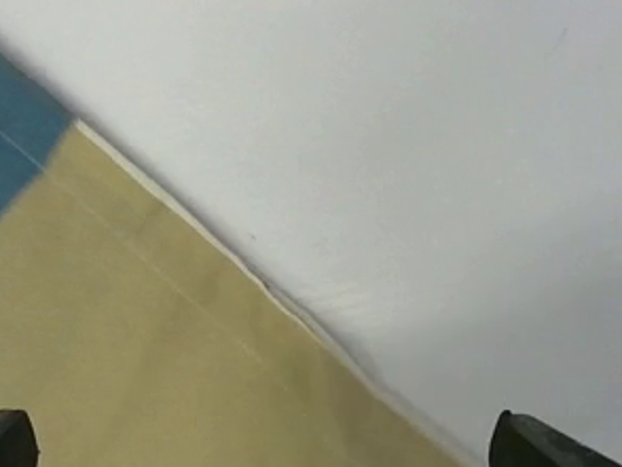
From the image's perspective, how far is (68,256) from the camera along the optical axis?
267mm

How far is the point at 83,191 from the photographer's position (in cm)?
26.9

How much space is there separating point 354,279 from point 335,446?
0.170 feet

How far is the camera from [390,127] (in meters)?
0.266

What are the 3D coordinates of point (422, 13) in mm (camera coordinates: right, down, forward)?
(34, -68, 271)

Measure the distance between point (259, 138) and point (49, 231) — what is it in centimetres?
7.4

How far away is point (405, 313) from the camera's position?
25.7cm

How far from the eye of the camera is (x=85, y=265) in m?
0.266

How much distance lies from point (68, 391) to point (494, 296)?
13.7 cm

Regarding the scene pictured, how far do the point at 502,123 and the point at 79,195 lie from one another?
0.444 feet

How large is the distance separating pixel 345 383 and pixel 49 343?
0.096 metres

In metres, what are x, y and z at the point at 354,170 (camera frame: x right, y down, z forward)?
(0.013, -0.019, 0.265)

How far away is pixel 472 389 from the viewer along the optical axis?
0.253 metres

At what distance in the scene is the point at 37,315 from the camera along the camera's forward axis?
265 millimetres

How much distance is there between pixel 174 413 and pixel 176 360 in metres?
0.017

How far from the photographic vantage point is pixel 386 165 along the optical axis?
10.41 inches

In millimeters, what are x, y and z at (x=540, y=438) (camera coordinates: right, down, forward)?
(34, 31, 124)

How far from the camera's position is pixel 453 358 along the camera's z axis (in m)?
0.254
